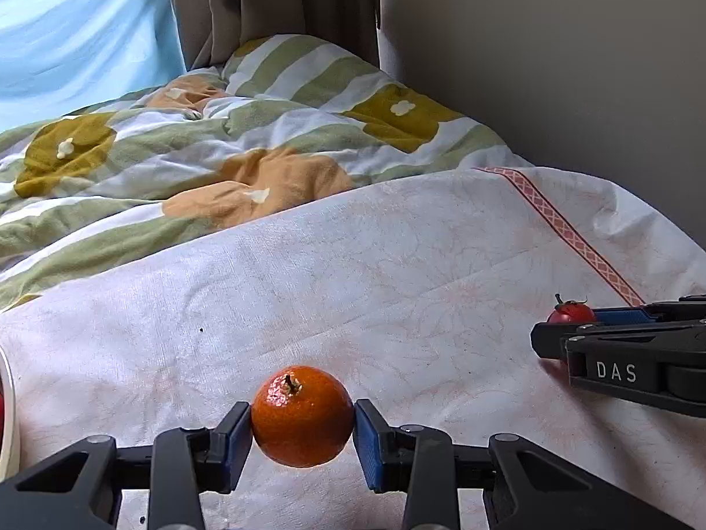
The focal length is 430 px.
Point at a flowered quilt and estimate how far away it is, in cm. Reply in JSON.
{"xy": [172, 156], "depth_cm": 68.4}
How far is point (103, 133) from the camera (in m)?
0.727
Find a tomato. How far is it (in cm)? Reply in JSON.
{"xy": [569, 312], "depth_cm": 19.8}
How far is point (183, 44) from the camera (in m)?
1.041
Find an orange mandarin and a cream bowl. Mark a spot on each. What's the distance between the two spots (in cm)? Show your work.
Orange mandarin: at (302, 415), depth ≈ 13.3 cm
Cream bowl: at (10, 404), depth ≈ 17.1 cm
Difference in the image plane ≈ 14.3 cm
Depth difference = 17.1 − 13.3 = 3.8 cm
Distance = √(difference in the image plane² + depth difference²) = √(14.3² + 3.8²) = 14.8 cm
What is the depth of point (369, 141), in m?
0.692
